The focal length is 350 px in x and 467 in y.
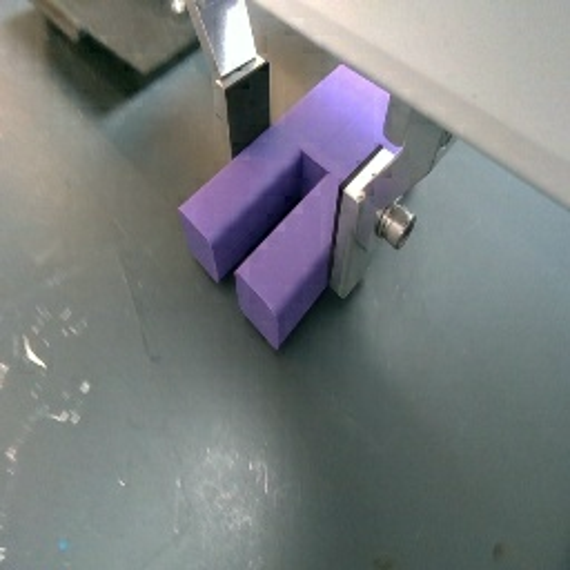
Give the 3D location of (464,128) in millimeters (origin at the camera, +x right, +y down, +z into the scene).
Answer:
(36, -23, 66)

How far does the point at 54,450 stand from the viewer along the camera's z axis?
11.8 centimetres

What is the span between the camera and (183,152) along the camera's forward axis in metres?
0.180

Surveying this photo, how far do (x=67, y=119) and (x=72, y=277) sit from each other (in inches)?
3.38

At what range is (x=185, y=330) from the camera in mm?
137

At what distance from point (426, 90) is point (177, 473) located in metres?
0.109

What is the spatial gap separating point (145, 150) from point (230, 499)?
0.137 m

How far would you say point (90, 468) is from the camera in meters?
0.115

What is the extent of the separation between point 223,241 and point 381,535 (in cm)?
9.3

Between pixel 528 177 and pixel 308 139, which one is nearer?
pixel 528 177

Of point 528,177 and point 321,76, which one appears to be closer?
point 528,177

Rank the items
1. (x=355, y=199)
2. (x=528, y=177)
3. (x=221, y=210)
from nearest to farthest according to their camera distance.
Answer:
(x=528, y=177), (x=355, y=199), (x=221, y=210)

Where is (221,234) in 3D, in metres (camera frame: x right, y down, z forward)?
(-0.022, -0.014, 0.134)

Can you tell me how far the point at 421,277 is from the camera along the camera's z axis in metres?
0.146

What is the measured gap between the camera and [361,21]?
0.243ft

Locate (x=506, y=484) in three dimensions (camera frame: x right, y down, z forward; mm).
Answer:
(74, 49, 112)

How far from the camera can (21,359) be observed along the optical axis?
0.432 feet

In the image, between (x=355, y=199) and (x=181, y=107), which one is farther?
(x=181, y=107)

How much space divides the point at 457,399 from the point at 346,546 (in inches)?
2.19

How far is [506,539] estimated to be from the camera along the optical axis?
0.106m

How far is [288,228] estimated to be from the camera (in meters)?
0.131

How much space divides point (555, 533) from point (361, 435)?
0.061m

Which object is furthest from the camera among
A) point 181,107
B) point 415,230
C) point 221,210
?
point 181,107
